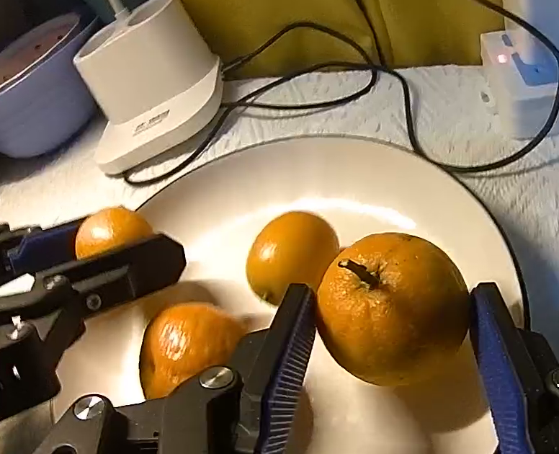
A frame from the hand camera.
> Give me the range from the camera to the point at (205, 321). Reply in plain English.
Estimated at 13.0 cm.
> Need to know the nearer one: the point at (312, 217) or the point at (191, 121). Reply in plain English.
The closer one is the point at (312, 217).
> Which one is closer up, the point at (246, 429) or the point at (277, 242)? Reply in plain English.
It looks like the point at (246, 429) is nearer.
> Estimate depth: the point at (166, 282). Reply in plain English.
I'd estimate 15.6 cm.
